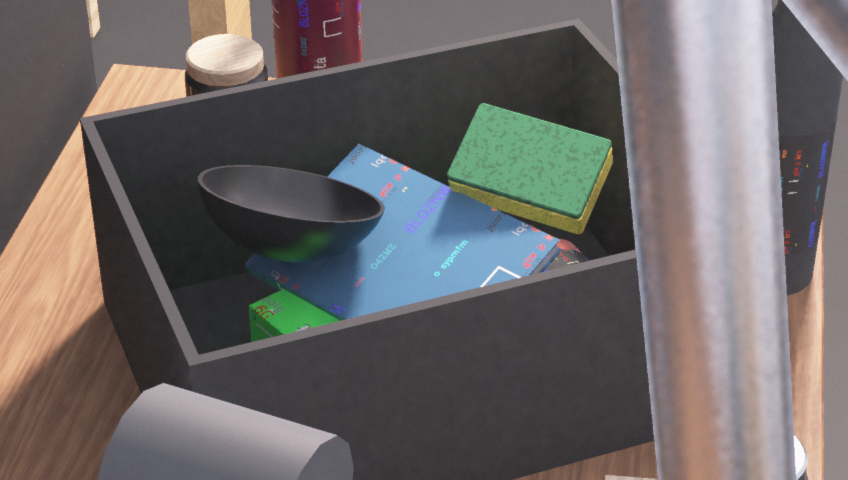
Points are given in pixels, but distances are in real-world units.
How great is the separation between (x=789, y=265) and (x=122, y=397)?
518mm

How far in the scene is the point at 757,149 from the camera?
842mm

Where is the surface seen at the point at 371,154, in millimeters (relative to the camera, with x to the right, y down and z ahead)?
(-40, -64, 1410)

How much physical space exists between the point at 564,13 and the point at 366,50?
41.8cm

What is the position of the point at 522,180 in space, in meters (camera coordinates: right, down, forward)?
(0.071, -0.043, 1.342)

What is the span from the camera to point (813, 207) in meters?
1.426

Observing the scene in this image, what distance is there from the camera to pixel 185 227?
144.3 centimetres

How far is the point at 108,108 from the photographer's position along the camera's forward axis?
1.693 meters

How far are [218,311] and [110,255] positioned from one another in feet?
0.380

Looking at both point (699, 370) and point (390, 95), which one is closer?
point (699, 370)

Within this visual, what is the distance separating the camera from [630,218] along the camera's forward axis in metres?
1.450

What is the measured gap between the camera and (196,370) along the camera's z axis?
44.97 inches

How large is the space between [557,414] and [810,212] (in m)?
0.286

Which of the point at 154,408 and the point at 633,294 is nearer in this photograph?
the point at 154,408

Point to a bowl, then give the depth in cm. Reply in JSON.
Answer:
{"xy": [290, 201], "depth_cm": 138.6}

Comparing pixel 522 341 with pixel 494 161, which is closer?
pixel 522 341

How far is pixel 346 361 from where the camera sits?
3.882ft

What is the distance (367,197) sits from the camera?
53.67 inches
